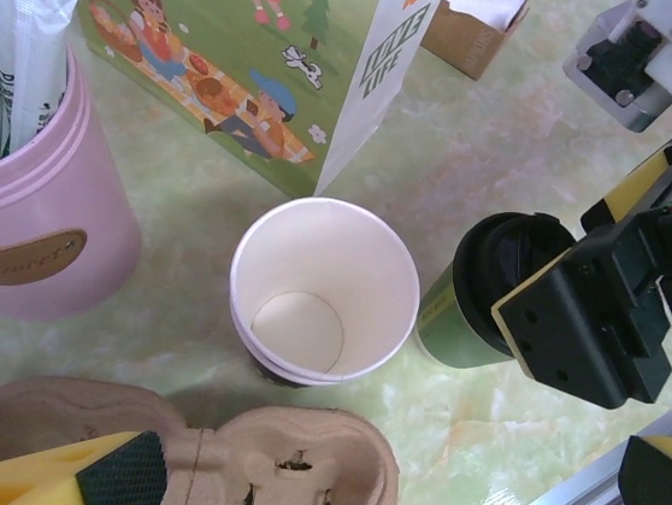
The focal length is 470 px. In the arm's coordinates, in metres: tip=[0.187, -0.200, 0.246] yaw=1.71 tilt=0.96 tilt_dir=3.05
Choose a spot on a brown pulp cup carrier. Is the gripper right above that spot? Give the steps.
Brown pulp cup carrier: pixel (265, 485)
Spot straight below the gripper: (279, 465)
Offset right in the picture ≈ -0.007 m
Offset up in the picture ≈ -0.011 m
Picture right, in the arm's axes = (cos(yaw), sin(yaw)) = (cos(1.71), sin(1.71)) = (-0.139, 0.990)
Picture up, in the arm's axes = (-sin(yaw), cos(yaw)) = (-0.990, -0.139)
Move = offset right × picture right + offset up × picture up = -0.007 × (-0.139, 0.990) + (-0.011) × (-0.990, -0.139) = (0.012, -0.005) m
Target = tip + move = (0.187, -0.200) + (0.012, -0.005) = (0.199, -0.205) m
Length of the move = √(0.012² + (-0.005)²) = 0.013 m
Lined up (within 0.02 m)? 0.013 < 0.02, so yes
